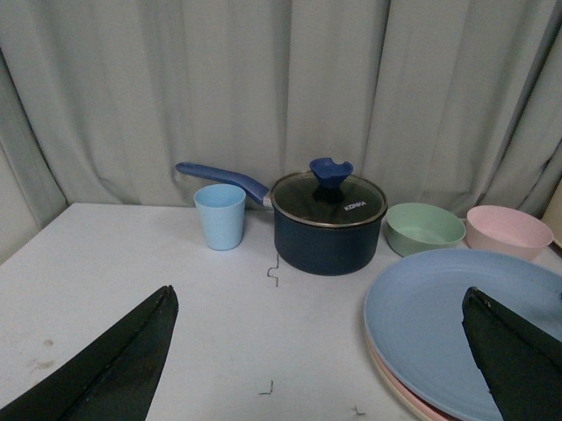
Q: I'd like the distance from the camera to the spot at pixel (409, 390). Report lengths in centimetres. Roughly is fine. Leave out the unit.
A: 33
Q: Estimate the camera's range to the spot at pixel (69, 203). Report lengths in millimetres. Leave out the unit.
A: 663
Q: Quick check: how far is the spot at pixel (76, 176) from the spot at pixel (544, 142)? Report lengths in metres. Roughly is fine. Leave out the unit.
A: 0.77
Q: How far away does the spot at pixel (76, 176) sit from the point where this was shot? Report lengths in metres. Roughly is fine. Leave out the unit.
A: 0.62
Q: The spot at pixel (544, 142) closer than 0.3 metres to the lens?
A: No
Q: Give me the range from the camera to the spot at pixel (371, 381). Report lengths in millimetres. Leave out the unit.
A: 355
